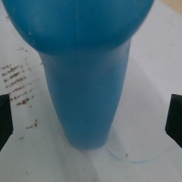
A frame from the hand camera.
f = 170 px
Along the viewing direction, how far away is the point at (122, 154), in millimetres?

Estimated at 165 mm.

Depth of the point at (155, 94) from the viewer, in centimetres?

The point at (155, 94) sits about 19.8 cm away.

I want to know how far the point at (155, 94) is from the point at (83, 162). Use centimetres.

They're about 11.1 cm apart.

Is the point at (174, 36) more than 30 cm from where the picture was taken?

No.

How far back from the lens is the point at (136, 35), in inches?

That's 9.7 in.

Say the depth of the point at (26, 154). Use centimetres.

It's roughly 16.3 cm from the lens.

